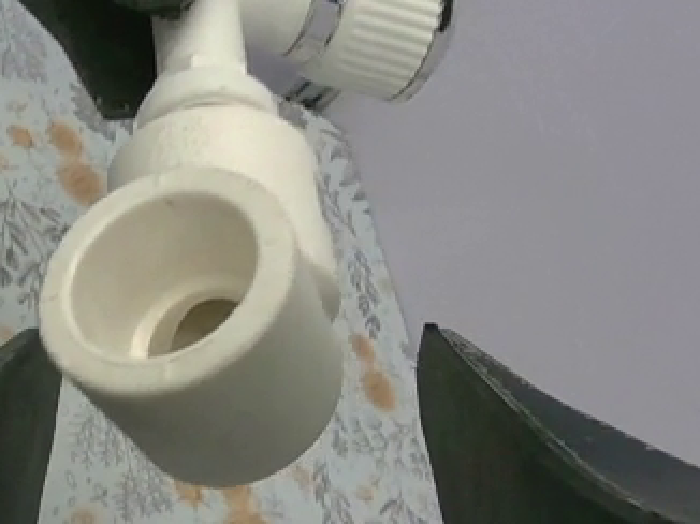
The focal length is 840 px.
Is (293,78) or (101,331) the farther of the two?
(293,78)

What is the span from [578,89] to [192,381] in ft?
2.30

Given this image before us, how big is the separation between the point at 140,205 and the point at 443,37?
0.11 metres

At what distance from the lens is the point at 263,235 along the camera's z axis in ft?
0.35

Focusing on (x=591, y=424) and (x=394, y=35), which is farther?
(x=394, y=35)

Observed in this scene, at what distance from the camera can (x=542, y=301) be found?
2.374ft

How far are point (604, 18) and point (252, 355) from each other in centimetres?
71.6

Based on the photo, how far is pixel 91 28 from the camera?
0.591 ft

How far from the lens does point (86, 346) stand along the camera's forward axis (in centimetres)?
10.0

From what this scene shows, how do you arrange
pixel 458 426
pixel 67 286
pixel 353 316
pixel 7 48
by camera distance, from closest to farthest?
pixel 67 286, pixel 458 426, pixel 7 48, pixel 353 316

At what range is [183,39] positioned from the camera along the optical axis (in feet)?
0.53

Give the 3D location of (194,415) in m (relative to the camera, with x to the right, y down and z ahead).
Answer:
(-0.020, 0.019, 0.103)

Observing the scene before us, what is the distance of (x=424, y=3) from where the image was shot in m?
0.19

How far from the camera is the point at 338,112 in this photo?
956mm

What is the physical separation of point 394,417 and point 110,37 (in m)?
0.58

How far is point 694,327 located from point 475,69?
331 mm

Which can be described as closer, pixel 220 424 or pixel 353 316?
pixel 220 424

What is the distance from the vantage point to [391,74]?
0.20 meters

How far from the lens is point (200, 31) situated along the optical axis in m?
0.16

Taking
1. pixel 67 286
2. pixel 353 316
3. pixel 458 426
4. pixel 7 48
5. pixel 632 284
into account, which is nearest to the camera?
pixel 67 286

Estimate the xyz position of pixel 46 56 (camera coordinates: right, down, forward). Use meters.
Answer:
(-0.243, -0.164, 0.647)

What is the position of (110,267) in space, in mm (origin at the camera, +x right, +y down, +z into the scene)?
(-33, 1, 112)

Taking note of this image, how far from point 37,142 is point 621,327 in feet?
1.51
